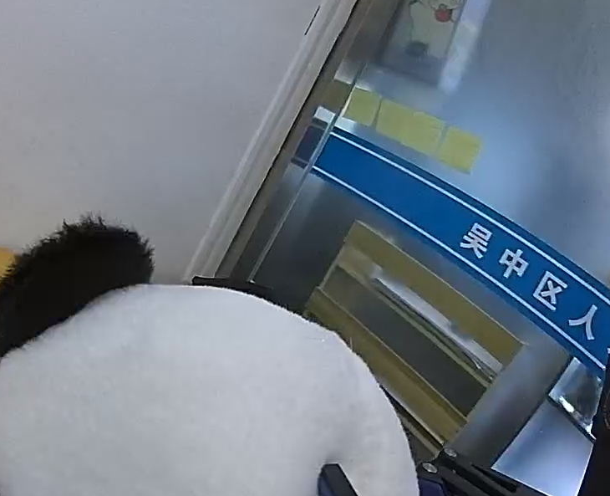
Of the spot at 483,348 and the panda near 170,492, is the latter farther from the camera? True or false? False.
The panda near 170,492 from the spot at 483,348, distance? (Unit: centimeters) 79.2 cm.
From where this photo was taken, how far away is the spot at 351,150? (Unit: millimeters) 1044 mm.
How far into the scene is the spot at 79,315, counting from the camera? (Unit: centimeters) 10.5 cm.
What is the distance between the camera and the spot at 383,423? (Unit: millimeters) 115 mm.
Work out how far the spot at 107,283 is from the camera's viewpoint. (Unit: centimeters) 11.3 cm.
